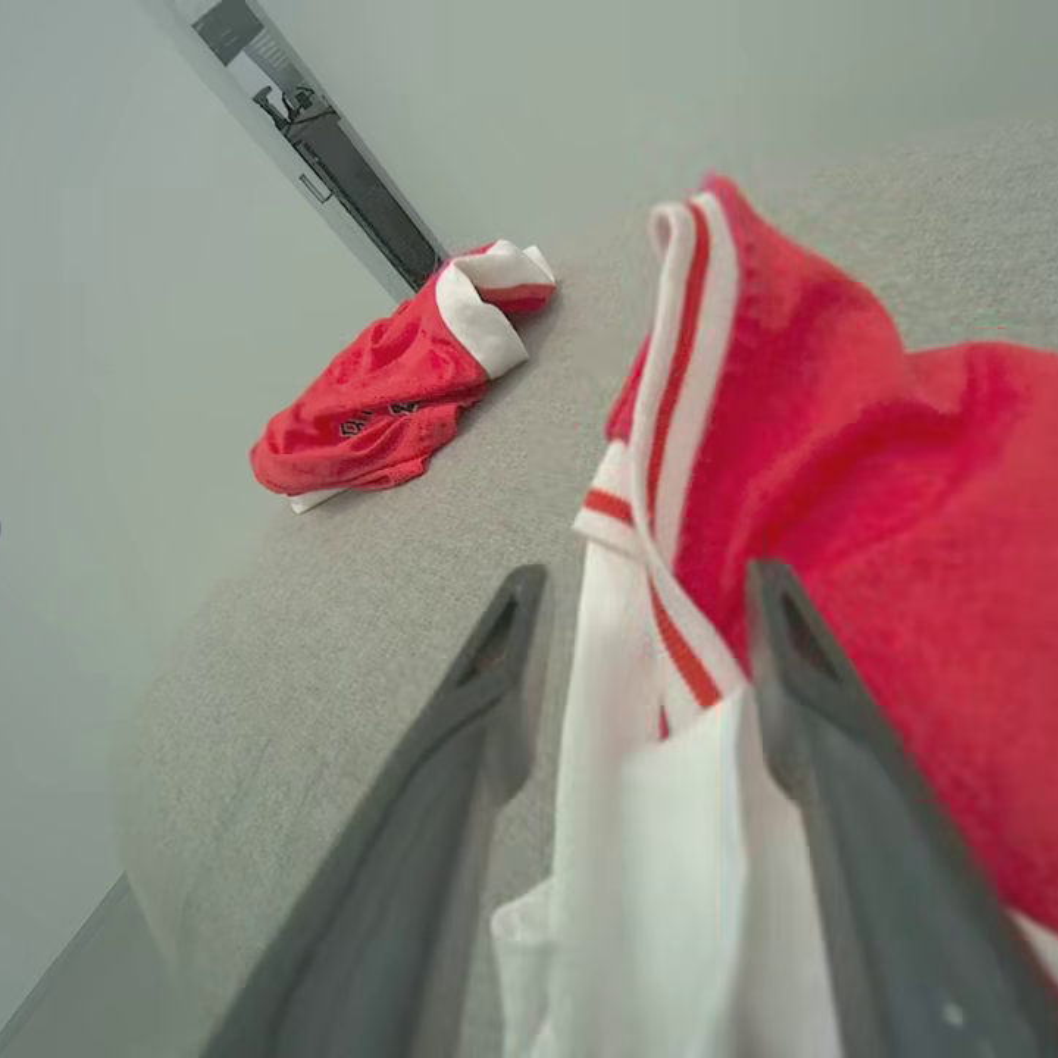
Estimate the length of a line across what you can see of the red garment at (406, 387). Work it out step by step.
Real size ≈ 19.0 cm
Edge pixels: (296, 495), (541, 256)
Size in the image = sqrt((541 - 296)^2 + (495 - 256)^2) = 342 px
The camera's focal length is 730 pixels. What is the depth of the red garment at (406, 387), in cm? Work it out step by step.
Depth = focal length * real size / size in the image = 730 * 19.0 / 342 = 40.6 cm
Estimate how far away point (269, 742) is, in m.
0.306
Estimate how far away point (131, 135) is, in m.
0.712
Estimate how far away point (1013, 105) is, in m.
0.584
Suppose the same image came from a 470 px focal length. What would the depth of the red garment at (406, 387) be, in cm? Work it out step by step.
Depth = focal length * real size / size in the image = 470 * 19.0 / 342 = 26.1 cm
